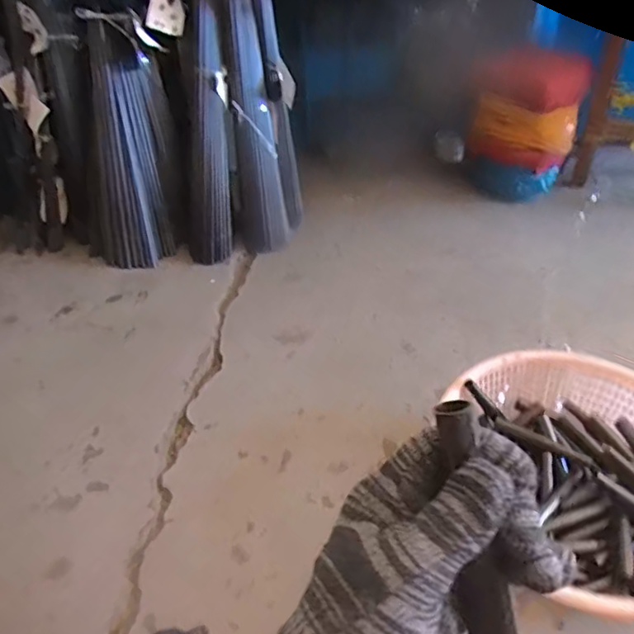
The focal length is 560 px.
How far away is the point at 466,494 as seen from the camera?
0.220 metres

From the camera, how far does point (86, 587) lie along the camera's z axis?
800mm

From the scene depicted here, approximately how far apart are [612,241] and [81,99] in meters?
1.281

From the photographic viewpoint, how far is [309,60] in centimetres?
163.9

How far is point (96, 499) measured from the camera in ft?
2.914

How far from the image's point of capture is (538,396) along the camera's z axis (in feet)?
3.133

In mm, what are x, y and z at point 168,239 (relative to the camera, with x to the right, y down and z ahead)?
(-356, -185, 1347)

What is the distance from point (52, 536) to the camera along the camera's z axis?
2.752 ft

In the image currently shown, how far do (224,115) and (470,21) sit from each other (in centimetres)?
76.3

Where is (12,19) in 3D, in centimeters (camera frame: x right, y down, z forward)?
(-68.5, -67.0, 126.4)

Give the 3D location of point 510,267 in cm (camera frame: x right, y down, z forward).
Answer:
(43.5, -11.0, 126.0)

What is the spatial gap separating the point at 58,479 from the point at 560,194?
135.7 cm

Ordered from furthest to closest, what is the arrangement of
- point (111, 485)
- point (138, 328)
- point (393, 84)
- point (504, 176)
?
point (393, 84)
point (504, 176)
point (138, 328)
point (111, 485)

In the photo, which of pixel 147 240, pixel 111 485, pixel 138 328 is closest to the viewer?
pixel 111 485

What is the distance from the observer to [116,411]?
3.372 feet

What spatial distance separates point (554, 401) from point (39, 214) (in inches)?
48.26

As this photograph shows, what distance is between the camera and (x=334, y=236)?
1.423 m

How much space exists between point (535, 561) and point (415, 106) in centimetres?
166.7

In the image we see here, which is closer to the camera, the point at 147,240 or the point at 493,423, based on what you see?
the point at 493,423

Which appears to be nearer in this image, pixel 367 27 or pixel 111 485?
pixel 111 485

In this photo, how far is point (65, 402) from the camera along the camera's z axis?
3.429 feet

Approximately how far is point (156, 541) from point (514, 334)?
761mm
